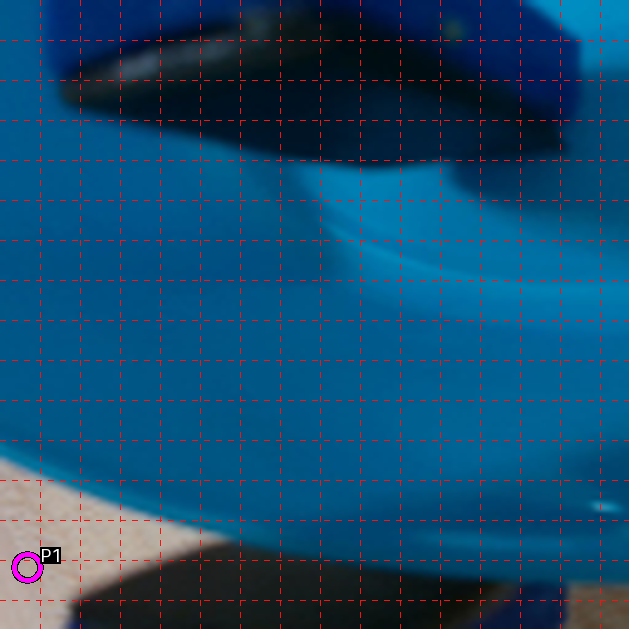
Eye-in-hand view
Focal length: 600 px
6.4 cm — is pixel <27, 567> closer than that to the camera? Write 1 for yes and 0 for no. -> 0
